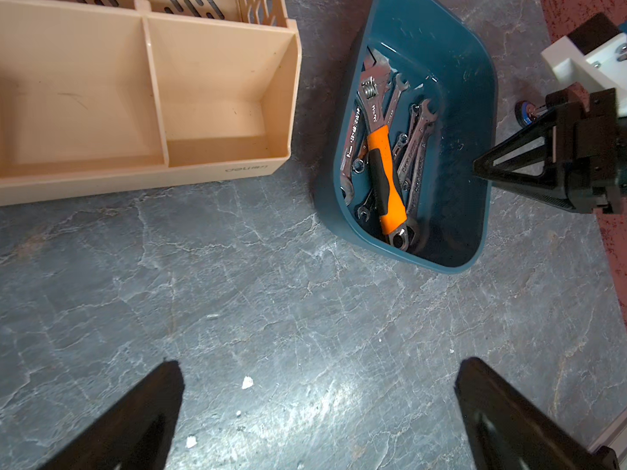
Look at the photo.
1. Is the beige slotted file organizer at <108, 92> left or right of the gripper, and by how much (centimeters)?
left 13.5
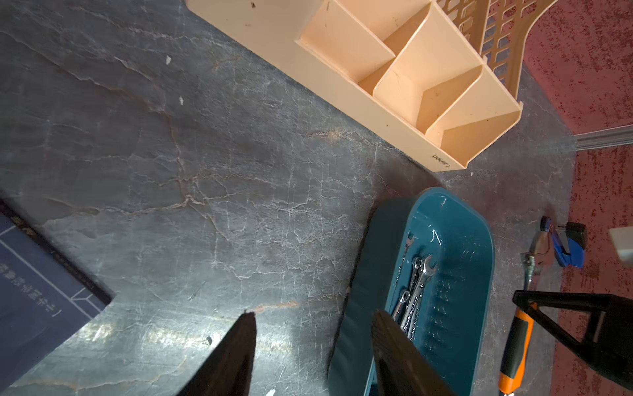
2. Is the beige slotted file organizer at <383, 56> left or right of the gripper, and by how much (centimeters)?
right 6.1
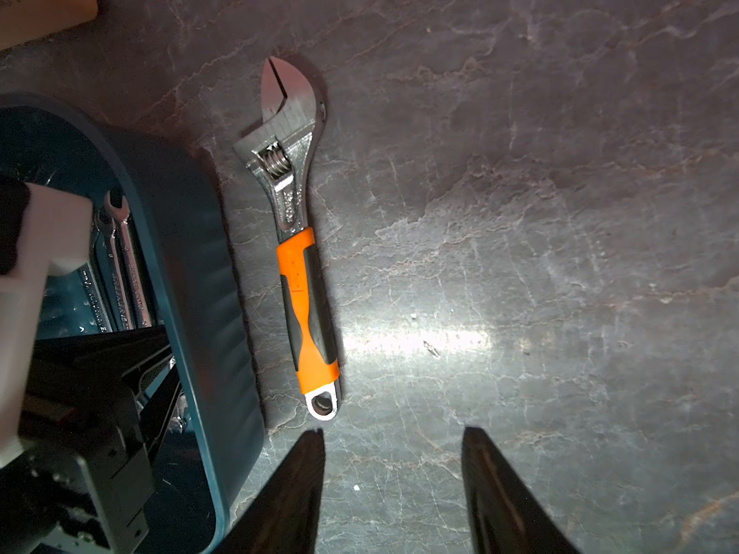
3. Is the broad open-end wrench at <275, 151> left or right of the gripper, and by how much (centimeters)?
left 6.3
